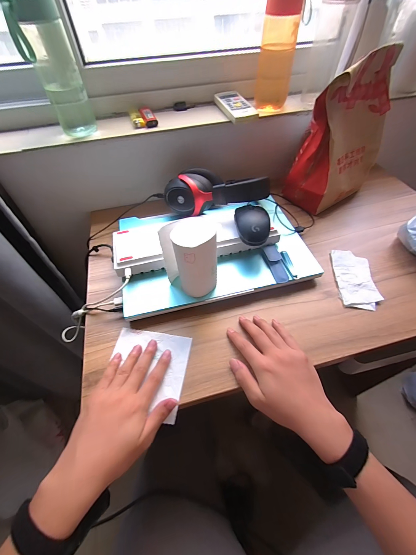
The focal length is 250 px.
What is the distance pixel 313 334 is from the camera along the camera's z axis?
393 mm

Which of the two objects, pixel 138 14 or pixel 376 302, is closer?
pixel 376 302

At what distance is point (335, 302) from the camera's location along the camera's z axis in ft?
1.417

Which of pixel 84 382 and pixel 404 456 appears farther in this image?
pixel 404 456

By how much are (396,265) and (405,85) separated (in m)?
0.466

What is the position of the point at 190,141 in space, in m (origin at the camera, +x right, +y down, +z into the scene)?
(-0.037, -0.292, 0.529)

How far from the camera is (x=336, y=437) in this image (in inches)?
11.33

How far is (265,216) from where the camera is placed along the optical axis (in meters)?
0.440

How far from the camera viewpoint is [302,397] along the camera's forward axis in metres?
0.309

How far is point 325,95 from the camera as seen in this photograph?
434 millimetres

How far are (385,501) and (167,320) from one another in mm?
353

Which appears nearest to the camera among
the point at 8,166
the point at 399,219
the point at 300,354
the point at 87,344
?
the point at 300,354

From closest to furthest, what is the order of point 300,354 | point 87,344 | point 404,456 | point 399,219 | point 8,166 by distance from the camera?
point 300,354 → point 87,344 → point 8,166 → point 399,219 → point 404,456

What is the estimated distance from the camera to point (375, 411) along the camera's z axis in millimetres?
1001

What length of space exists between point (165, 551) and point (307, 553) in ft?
0.964

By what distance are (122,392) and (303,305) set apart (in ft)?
1.039

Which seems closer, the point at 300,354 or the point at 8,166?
the point at 300,354

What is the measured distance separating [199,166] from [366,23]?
0.403 meters

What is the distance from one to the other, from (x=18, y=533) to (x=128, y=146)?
600mm

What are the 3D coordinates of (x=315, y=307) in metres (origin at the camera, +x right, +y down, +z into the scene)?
(0.187, 0.052, 0.426)

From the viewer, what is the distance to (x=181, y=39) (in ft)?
1.731

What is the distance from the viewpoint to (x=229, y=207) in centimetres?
55.2

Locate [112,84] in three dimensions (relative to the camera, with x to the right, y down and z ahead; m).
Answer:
(-0.197, -0.400, 0.508)
